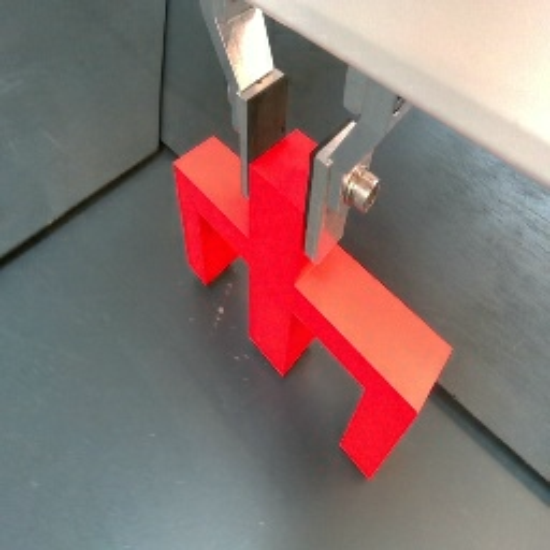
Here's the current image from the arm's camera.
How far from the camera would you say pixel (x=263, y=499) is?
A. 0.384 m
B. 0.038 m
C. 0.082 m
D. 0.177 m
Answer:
D. 0.177 m
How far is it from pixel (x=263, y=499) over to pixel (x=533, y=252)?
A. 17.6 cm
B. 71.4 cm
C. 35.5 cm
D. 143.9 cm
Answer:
A. 17.6 cm
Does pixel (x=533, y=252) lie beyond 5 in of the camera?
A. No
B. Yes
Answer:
B. Yes
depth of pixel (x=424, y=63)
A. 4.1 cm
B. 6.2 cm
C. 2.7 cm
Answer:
B. 6.2 cm
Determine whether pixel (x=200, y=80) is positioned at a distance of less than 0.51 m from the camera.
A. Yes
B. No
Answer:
A. Yes
